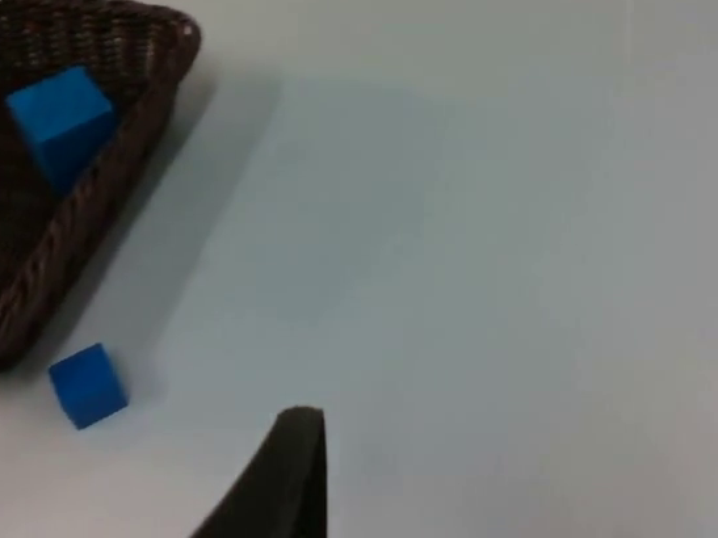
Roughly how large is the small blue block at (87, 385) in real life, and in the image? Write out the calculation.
Physical span ≈ 3.8 cm
Edges: (72, 354), (104, 417)
Span in the image = √((104 − 72)² + (417 − 354)²) = 71 px
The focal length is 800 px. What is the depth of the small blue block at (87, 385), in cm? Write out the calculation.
Depth = focal length × physical span / span in the image = 800 × 3.8 / 71 = 42.8 cm
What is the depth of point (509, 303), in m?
0.47
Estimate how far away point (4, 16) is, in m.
0.58
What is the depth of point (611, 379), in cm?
43.1
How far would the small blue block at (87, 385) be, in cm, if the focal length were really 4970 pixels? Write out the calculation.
Depth = focal length × physical span / span in the image = 4970 × 3.8 / 71 = 266.0 cm
